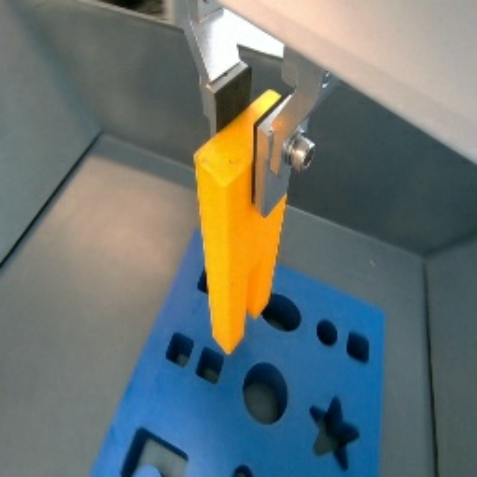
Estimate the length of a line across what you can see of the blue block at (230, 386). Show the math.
Real span ≈ 22.8 cm
Endpoints: (143, 353), (378, 444)
Span in pixels = √((378 - 143)² + (444 - 353)²) = 252 px
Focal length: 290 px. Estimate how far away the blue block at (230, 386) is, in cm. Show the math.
Distance from the camera = focal length · real span / span in pixels = 290 · 22.8 / 252 = 26.2 cm
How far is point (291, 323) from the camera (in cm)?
34.2
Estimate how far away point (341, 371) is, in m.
0.289
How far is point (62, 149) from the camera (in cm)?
44.4
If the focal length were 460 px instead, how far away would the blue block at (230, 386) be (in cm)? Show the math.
Distance from the camera = focal length · real span / span in pixels = 460 · 22.8 / 252 = 41.6 cm
